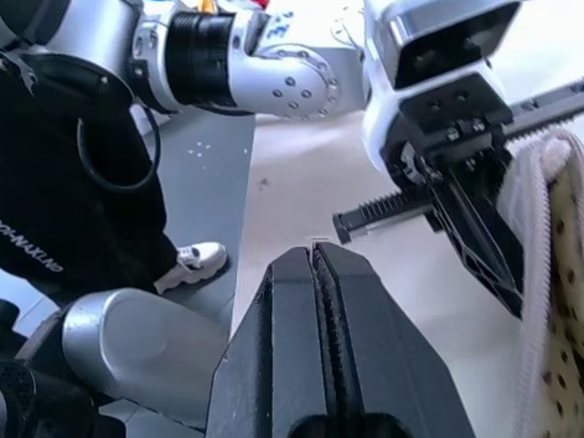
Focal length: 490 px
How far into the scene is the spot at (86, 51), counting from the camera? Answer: 28.8 centimetres
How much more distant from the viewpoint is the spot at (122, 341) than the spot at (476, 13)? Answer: 23.1 centimetres
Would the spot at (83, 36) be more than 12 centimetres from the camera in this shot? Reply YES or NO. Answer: YES
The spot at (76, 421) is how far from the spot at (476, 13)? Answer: 36.2 centimetres
